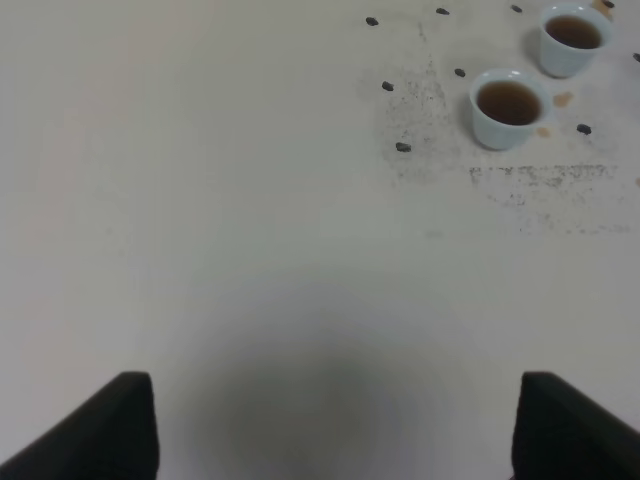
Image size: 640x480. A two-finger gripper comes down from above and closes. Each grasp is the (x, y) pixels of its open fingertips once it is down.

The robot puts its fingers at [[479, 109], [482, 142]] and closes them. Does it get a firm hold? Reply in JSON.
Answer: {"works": false, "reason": "too_narrow"}

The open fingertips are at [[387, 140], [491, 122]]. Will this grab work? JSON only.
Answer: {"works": false, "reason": "finger_hits_object"}

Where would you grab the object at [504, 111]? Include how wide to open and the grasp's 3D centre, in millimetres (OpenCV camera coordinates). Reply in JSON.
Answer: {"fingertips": [[446, 109], [551, 147]], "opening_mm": 77, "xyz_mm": [122, -82, 429]}

